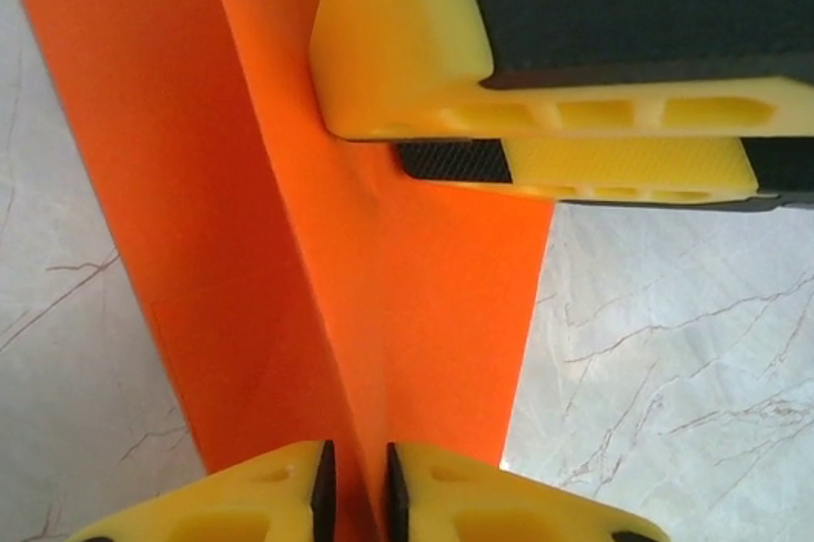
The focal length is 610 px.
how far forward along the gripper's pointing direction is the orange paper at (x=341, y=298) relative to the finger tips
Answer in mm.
19 millimetres
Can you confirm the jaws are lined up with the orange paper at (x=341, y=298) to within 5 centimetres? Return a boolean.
True
